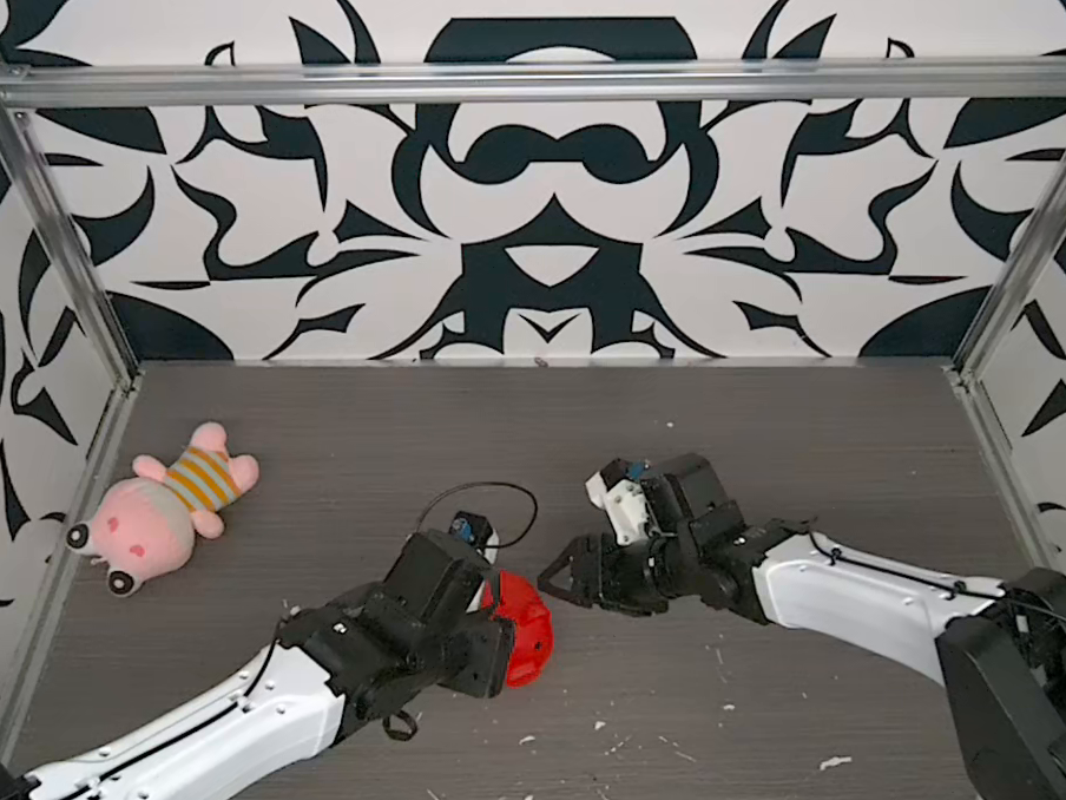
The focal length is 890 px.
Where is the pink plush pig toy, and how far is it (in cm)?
(150, 522), 97.7 cm
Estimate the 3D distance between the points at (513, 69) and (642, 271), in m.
0.32
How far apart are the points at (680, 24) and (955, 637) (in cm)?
68.8
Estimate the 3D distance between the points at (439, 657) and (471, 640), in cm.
6.1
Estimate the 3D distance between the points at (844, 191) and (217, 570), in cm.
86.6
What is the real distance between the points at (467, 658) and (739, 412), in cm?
64.4
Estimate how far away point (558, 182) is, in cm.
106.1
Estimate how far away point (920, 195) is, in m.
1.08
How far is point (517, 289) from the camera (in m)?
1.17
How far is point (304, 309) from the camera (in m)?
1.21
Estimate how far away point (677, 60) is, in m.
0.93
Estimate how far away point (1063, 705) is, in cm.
51.1
